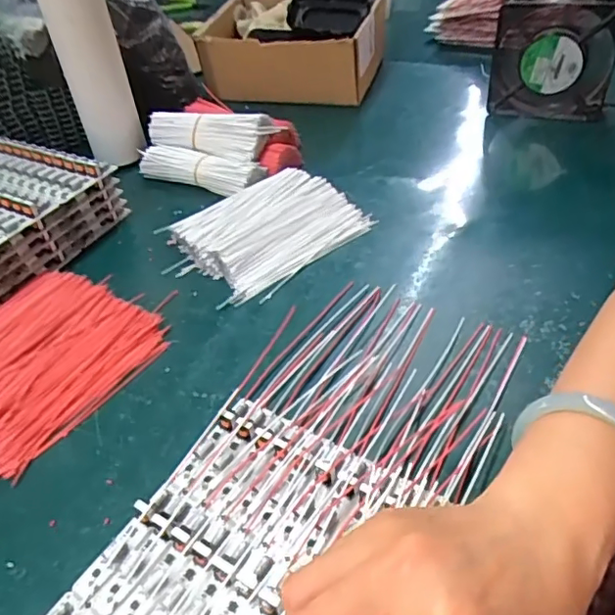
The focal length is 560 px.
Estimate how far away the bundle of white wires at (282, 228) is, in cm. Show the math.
Edges: (186, 269), (334, 186)
Physical size ≈ 15.5 cm
Apparent size = sqrt((334 - 186)^2 + (269 - 186)^2) = 170 px
Depth = focal length * physical size / apparent size = 560 * 15.5 / 170 = 51.1 cm
